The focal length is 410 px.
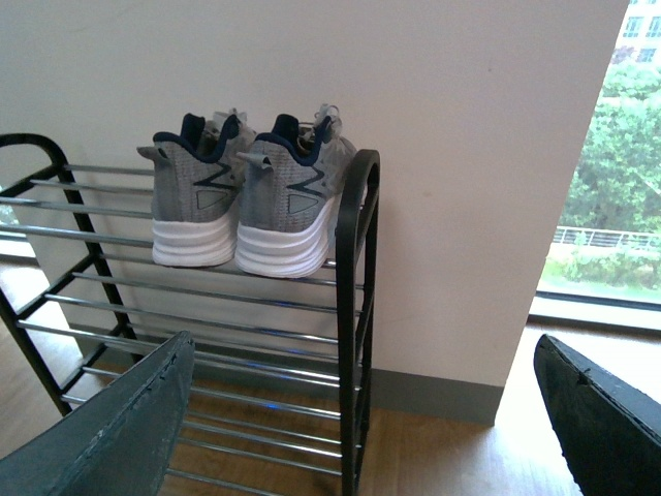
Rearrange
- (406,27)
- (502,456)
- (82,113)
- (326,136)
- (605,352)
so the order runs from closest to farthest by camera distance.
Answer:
(326,136) → (406,27) → (82,113) → (502,456) → (605,352)

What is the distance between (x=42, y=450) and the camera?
6.2 cm

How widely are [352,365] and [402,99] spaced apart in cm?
31.6

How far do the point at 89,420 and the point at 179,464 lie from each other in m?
0.844

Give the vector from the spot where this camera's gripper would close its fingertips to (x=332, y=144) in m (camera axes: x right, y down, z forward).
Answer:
(-0.007, -0.116, 0.254)

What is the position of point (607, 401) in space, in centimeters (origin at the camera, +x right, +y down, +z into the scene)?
(5.1, 2.8, 7.6)

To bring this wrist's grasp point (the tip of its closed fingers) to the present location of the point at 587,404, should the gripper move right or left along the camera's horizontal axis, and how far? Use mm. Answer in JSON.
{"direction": "right", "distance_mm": 43}

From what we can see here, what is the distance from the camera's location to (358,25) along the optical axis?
0.462 m

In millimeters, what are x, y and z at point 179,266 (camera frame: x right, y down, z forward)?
(-146, 13, 395)

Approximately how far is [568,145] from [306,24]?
0.342 metres

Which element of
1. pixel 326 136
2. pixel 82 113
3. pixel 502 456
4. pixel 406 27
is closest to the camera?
pixel 326 136

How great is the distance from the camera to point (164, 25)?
501mm

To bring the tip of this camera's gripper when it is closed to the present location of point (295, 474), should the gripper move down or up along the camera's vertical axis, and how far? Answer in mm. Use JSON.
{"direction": "down", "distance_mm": 389}

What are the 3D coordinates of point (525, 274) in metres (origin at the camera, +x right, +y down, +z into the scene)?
(0.286, 0.032, 0.603)

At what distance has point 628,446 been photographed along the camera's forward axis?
7.2 centimetres

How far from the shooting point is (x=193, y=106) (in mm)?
549

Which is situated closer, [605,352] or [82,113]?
[82,113]

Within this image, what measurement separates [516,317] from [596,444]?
2.026 feet

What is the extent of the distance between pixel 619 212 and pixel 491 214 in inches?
26.87

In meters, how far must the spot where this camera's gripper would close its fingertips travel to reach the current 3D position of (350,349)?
0.324

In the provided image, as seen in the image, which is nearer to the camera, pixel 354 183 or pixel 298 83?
pixel 354 183

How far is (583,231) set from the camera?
107.7 centimetres

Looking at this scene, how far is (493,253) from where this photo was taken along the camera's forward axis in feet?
1.944

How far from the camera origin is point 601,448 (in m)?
0.078

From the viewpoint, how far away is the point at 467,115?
49.3 cm

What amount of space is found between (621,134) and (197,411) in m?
1.078

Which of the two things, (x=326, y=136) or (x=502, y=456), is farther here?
(x=502, y=456)
